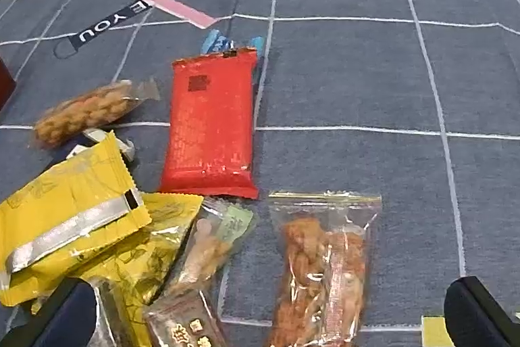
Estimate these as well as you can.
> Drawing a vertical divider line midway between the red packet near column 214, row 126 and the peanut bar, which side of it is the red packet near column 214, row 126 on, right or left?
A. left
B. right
B. right
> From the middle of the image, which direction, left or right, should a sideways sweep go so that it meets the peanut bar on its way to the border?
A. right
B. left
B. left
